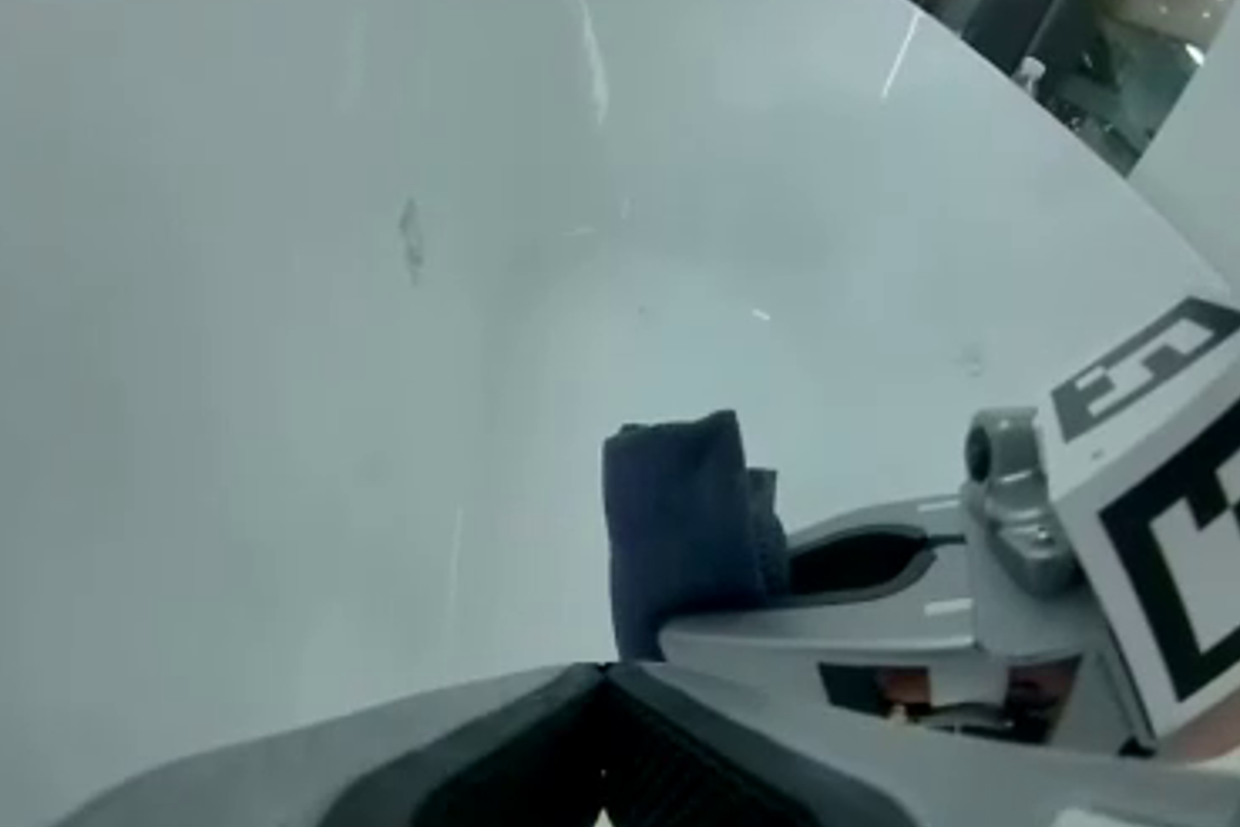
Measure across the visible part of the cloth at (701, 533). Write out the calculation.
True size ≈ 5.9 cm
Edge pixels: (608, 547), (777, 522)
Size in the image = √((777 − 608)² + (547 − 522)²) = 171 px
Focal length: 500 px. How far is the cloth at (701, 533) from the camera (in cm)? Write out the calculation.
Depth = focal length × true size ÷ size in the image = 500 × 5.9 ÷ 171 = 17.3 cm
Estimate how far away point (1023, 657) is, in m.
0.097
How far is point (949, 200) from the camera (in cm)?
47.7
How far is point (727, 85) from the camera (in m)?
0.677
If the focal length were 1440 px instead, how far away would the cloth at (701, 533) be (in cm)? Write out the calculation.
Depth = focal length × true size ÷ size in the image = 1440 × 5.9 ÷ 171 = 49.7 cm
